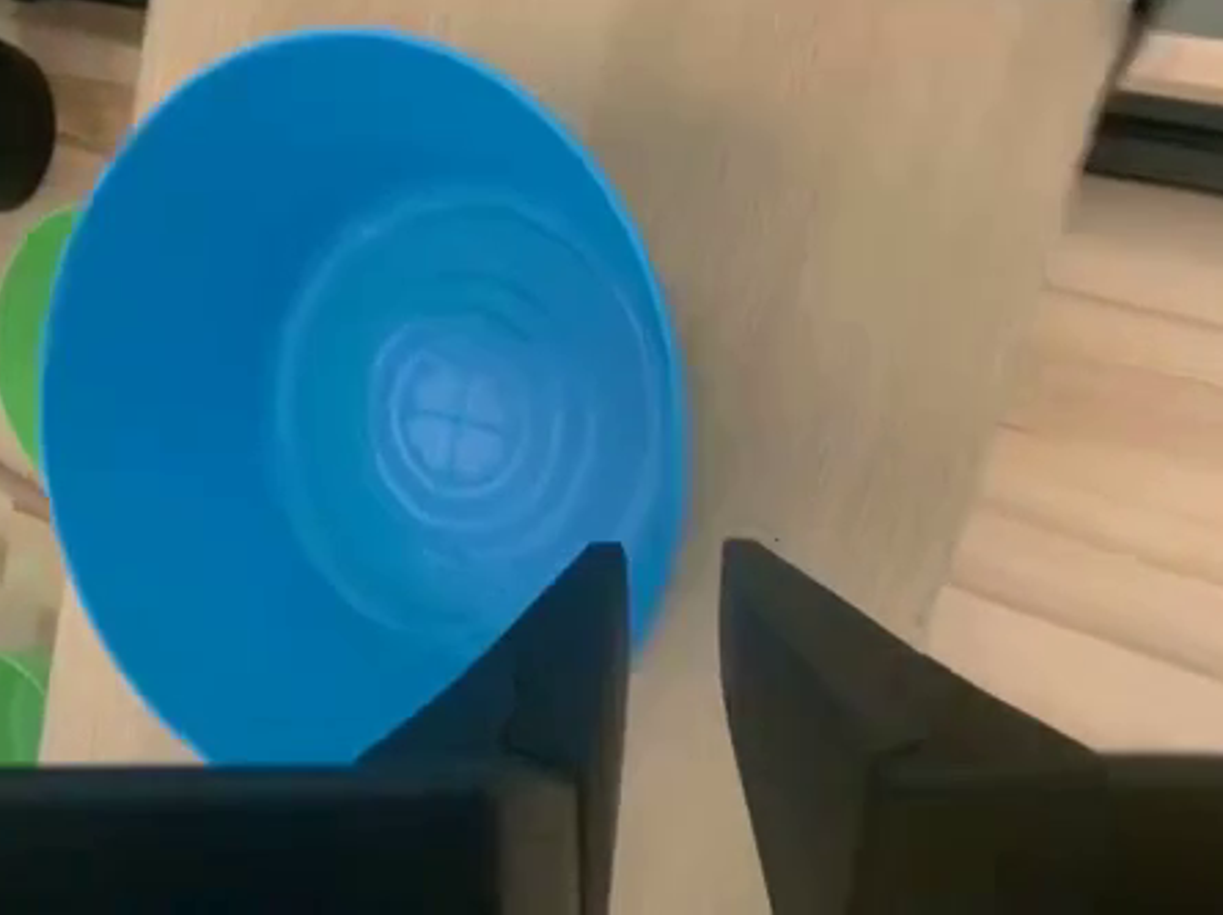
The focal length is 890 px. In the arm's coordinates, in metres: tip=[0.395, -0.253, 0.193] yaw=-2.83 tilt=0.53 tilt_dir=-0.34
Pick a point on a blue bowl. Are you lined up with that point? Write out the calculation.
Blue bowl: pixel (364, 394)
Where the gripper would land: (778, 521)
Error right in the image ≈ -0.080 m
Error up in the image ≈ 0.022 m
Image right, in the arm's axes = (cos(yaw), sin(yaw)) = (cos(-2.83), sin(-2.83)) = (-0.952, -0.307)
Image up, in the arm's axes = (-sin(yaw), cos(yaw)) = (0.307, -0.952)
Move = error right × image right + error up × image up = -0.080 × (-0.952, -0.307) + 0.022 × (0.307, -0.952) = (0.083, 0.004) m
Goal = tip + move = (0.395, -0.253) + (0.083, 0.004) = (0.478, -0.249) m
Length of the move = √(0.083² + 0.004²) = 0.083 m
Lined up (within 0.02 m)? 0.083 ≥ 0.02, so no
